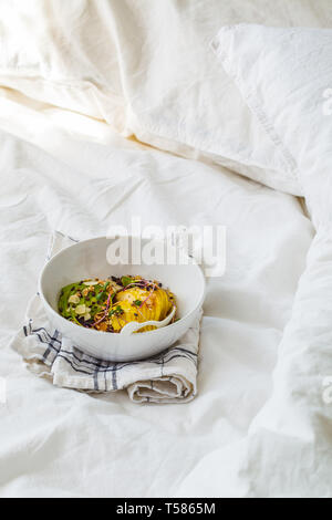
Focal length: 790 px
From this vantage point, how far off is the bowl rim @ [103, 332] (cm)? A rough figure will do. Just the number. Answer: 81
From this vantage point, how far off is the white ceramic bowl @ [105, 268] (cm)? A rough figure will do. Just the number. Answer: 95
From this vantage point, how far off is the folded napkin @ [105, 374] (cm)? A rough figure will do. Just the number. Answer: 83
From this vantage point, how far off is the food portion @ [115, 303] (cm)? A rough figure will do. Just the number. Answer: 87
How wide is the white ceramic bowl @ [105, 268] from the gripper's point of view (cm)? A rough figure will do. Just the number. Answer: 19
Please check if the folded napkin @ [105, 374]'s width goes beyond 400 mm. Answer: No.
